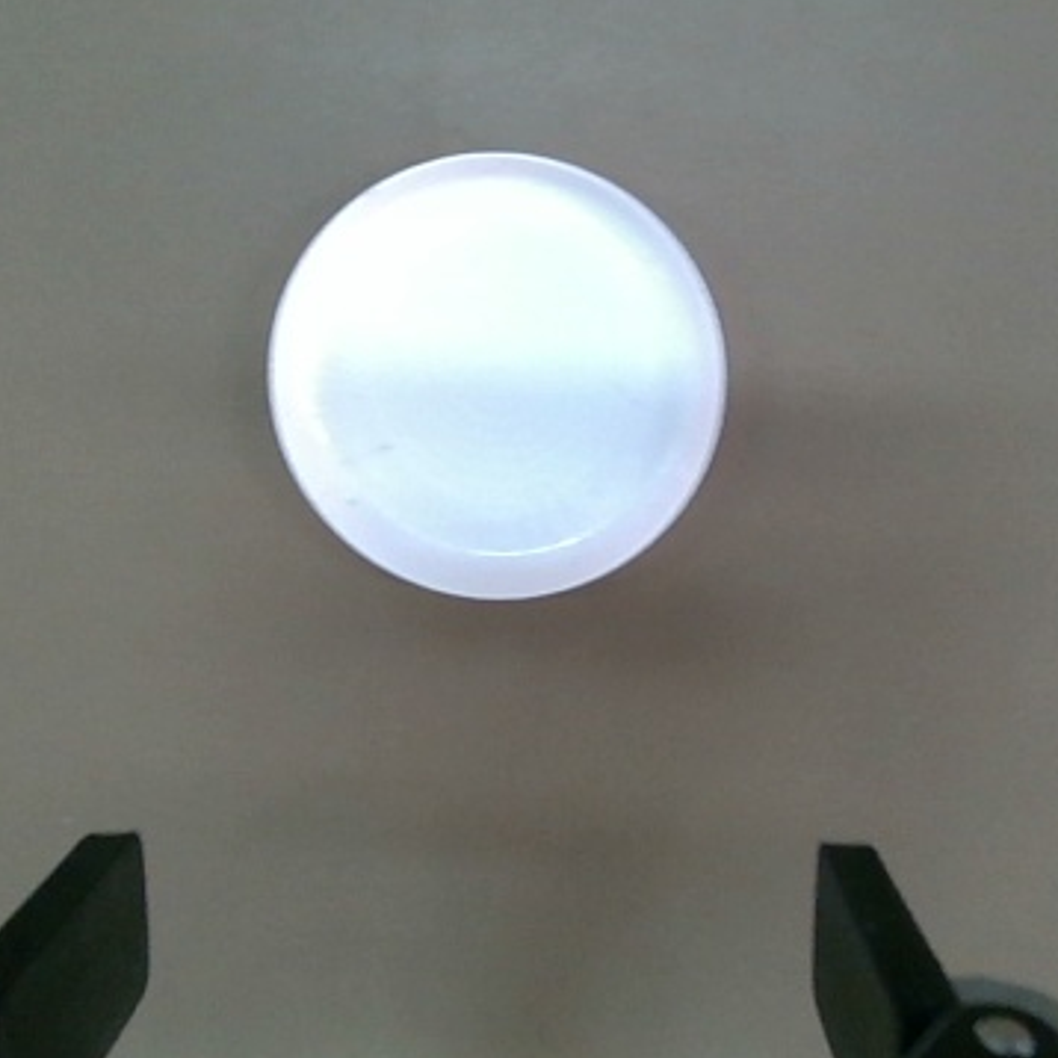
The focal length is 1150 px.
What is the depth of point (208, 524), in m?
0.50
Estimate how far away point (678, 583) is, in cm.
50.4
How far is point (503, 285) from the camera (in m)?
0.47
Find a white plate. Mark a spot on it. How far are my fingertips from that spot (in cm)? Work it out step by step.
Where the fingertips would meet: at (490, 870), depth ≈ 16.4 cm
White plate: at (495, 338), depth ≈ 47.8 cm
Ahead = object depth - fingertip depth = 47.8 - 16.4 = 31.4 cm
Right of the fingertips ≈ -1.9 cm
Down from the fingertips ≈ -10.8 cm
Distance = √(ahead² + right² + down²) = √(31.4² + (-1.9)² + (-10.8)²) = 33.3 cm
